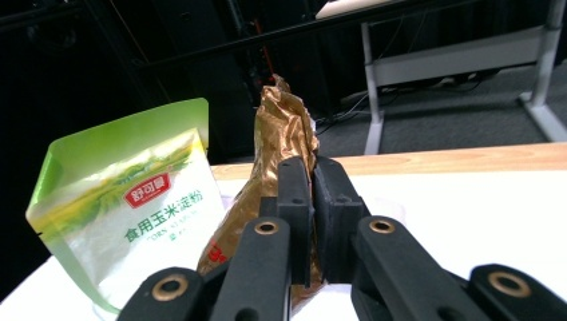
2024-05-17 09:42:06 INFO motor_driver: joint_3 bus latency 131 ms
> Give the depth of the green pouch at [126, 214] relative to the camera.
235 millimetres
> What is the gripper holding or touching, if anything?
It is holding a crumpled, shiny gold bag.
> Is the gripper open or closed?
The gripper's fingers are closed, or very nearly so.
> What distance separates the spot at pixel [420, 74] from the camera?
1537 millimetres
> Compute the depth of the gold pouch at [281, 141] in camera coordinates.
122 millimetres
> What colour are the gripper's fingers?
Black
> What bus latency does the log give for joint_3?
131 ms
